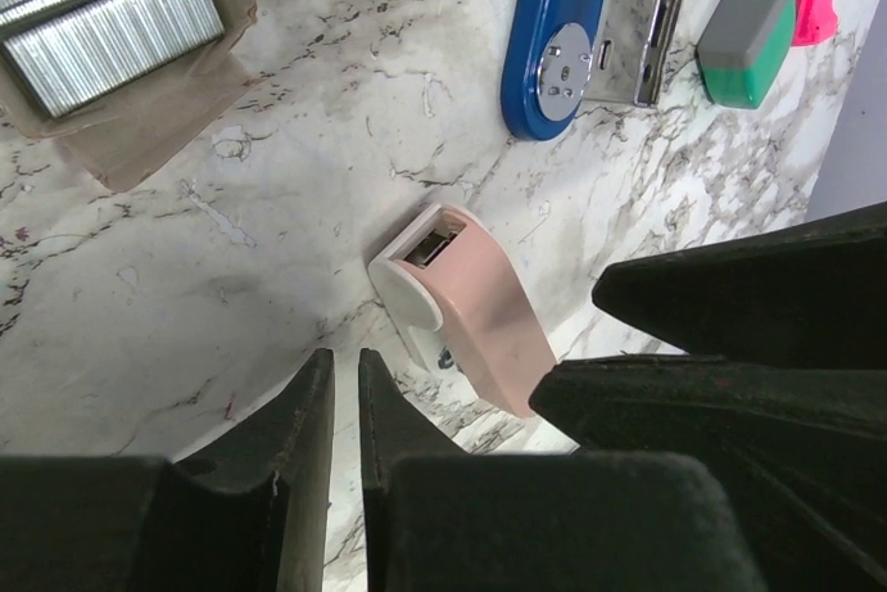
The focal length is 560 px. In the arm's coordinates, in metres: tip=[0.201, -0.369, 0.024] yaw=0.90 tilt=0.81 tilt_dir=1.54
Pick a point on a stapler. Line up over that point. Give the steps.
Stapler: pixel (593, 23)
Spot straight below the gripper: (321, 344)
Gap right in the picture ~ 0.092 m
Gap up in the picture ~ 0.084 m
Picture right, in the arm's axes = (cos(yaw), sin(yaw)) = (cos(0.90), sin(0.90)) = (0.622, 0.783)
Picture up, in the arm's axes = (-sin(yaw), cos(yaw)) = (-0.783, 0.622)
Move = gap right * picture right + gap up * picture up = 0.092 * (0.622, 0.783) + 0.084 * (-0.783, 0.622) = (-0.009, 0.124) m
New position = tip + move = (0.201, -0.369) + (-0.009, 0.124) = (0.192, -0.245) m
Distance to move = sqrt((-0.009)**2 + 0.124**2) = 0.124 m
Lined up before moving (within 0.02 m)? 0.124 >= 0.02, so no
